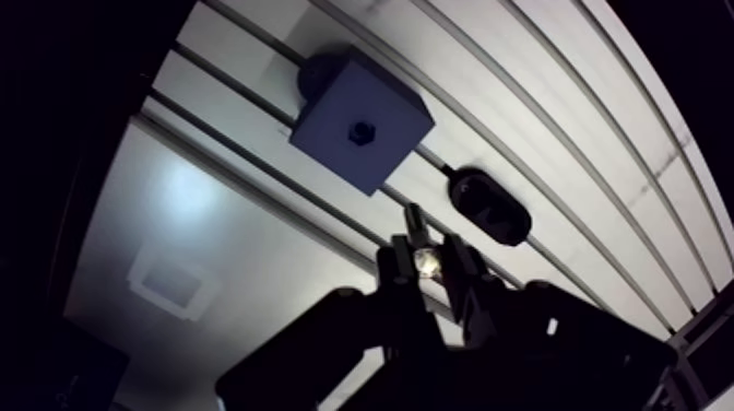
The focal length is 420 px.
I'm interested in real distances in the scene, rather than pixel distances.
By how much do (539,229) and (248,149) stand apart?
11.99 inches

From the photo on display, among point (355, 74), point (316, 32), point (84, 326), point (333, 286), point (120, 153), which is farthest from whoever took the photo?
point (84, 326)

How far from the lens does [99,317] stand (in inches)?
18.69

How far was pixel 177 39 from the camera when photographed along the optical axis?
316 mm

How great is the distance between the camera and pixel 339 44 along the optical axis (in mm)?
323

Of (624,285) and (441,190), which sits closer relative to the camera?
(441,190)

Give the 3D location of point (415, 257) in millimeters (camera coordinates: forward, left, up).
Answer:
(157, -24, -18)

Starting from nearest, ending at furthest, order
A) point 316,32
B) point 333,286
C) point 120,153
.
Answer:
point 316,32, point 120,153, point 333,286

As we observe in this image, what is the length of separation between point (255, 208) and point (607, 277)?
42.7 cm

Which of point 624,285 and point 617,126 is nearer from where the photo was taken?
point 617,126

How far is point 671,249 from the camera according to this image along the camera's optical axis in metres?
0.430

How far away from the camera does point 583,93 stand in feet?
1.115

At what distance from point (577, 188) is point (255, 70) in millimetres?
332

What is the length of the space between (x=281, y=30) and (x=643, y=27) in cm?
33.6

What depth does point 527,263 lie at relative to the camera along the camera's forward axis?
0.437 metres

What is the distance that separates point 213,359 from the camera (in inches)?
19.96

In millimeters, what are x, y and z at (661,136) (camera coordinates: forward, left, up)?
(352, -330, 79)

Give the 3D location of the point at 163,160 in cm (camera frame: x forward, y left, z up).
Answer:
(36.1, 17.5, 4.6)

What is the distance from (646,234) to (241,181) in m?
0.473

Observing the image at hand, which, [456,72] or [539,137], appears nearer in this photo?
[456,72]

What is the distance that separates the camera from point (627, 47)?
1.014 ft

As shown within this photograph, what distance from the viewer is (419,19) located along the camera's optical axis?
0.310 meters

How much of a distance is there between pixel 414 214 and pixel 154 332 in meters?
0.432
